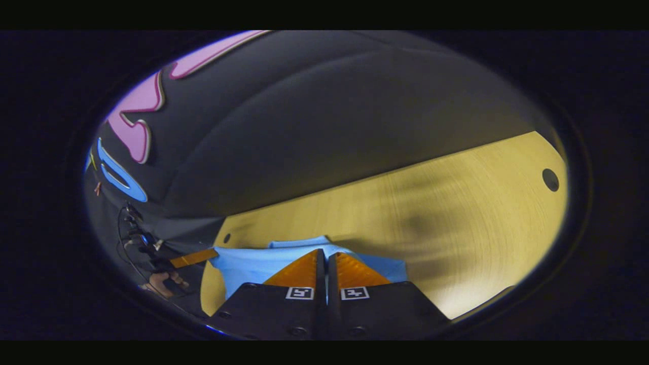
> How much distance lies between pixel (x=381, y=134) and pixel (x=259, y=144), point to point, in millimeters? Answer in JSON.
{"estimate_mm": 169}
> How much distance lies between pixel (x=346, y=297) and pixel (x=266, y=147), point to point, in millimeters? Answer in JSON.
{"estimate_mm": 212}
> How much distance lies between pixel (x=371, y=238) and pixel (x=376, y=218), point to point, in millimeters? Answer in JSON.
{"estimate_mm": 39}
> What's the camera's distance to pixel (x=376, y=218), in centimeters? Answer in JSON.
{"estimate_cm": 24.1}
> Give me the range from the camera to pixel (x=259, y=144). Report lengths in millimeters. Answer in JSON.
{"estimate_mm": 186}
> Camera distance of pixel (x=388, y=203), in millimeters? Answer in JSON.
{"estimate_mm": 244}
